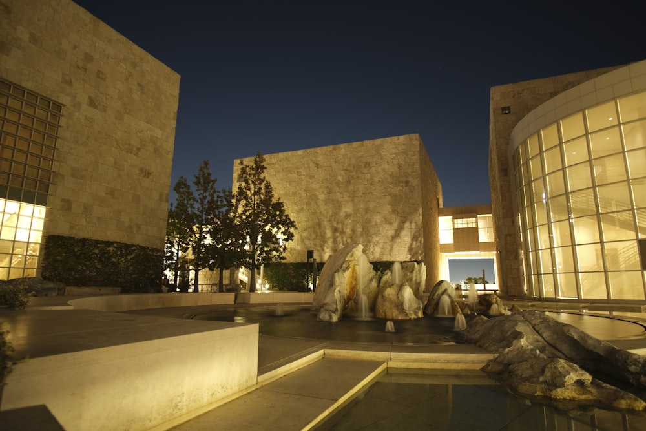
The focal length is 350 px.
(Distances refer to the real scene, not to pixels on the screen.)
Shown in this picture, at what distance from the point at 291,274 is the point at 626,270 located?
21795 mm

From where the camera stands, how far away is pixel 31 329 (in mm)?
3855

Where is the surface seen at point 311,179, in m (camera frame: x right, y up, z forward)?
(-1.03, 3.25, 31.62)

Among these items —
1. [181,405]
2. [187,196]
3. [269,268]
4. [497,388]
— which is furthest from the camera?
[269,268]

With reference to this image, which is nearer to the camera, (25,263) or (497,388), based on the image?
(497,388)

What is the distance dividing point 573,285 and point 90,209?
23.6 metres

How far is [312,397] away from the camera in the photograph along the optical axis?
4117 millimetres

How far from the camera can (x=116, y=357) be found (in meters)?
2.83

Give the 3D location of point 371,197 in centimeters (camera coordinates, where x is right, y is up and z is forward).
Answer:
(414, 153, 2931)

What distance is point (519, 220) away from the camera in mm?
22594

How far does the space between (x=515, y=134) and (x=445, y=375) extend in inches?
854

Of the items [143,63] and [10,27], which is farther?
[143,63]

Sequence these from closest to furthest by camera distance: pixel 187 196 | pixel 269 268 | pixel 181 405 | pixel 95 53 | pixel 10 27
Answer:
pixel 181 405 → pixel 10 27 → pixel 95 53 → pixel 187 196 → pixel 269 268

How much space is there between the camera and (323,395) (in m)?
4.18

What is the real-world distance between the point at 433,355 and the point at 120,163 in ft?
56.0

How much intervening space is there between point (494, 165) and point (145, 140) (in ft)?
82.7

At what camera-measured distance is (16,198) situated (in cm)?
1336

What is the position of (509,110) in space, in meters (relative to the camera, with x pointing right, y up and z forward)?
(13.48, 7.57, 25.00)

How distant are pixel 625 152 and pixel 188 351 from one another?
20262 mm

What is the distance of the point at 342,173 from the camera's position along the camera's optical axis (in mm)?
30594

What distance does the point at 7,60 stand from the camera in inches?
520

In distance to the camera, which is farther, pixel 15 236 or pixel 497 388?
pixel 15 236

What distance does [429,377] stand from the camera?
5.42 meters
